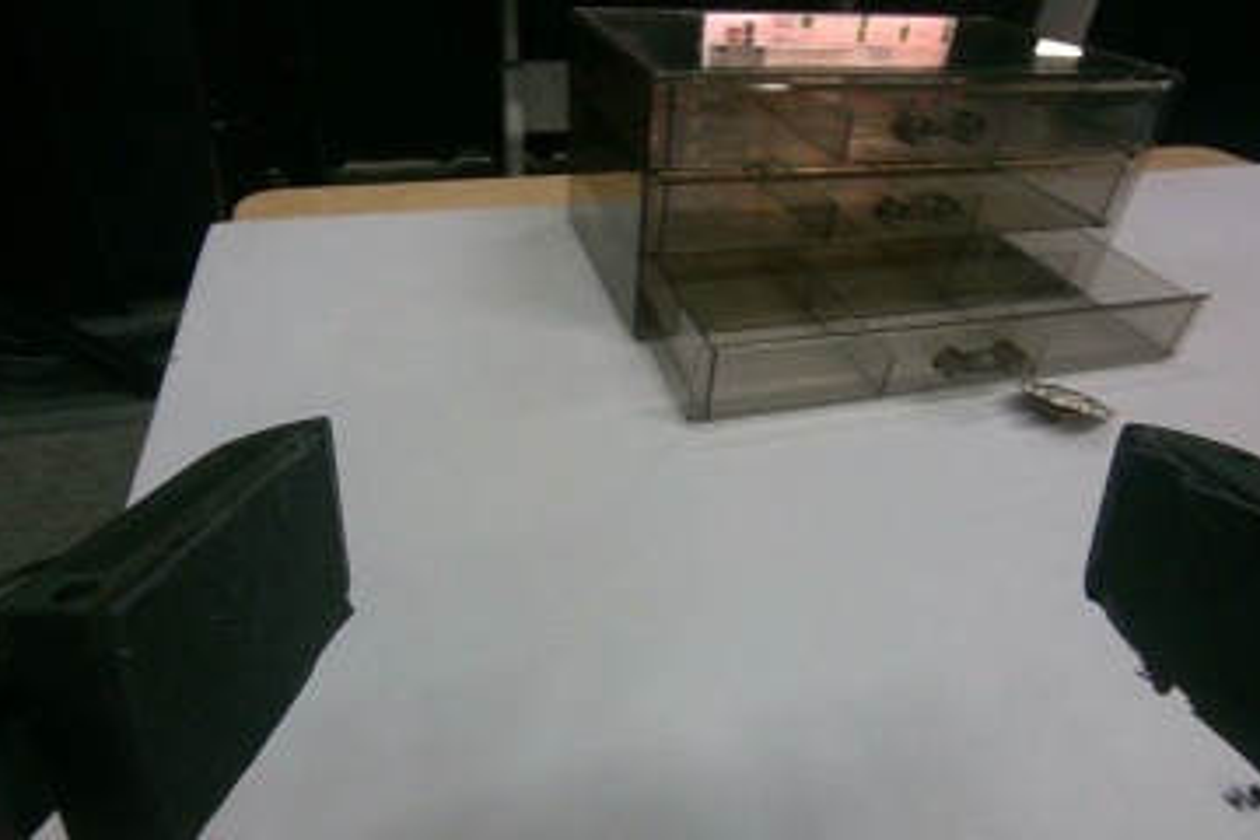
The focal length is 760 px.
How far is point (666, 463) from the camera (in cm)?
26.1
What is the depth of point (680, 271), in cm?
30.8
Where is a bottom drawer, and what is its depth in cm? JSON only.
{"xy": [775, 320], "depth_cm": 33.4}
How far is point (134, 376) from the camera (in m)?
1.189
